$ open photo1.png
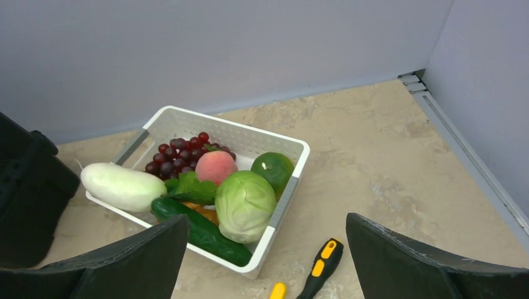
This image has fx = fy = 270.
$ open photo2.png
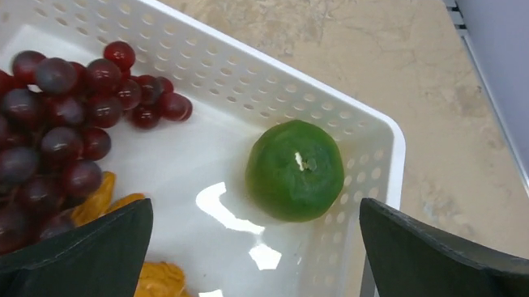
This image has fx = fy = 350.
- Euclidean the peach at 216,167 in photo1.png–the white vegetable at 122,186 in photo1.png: 134 mm
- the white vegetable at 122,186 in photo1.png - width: 57 mm
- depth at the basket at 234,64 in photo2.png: 238 mm
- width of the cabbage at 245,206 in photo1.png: 80 mm
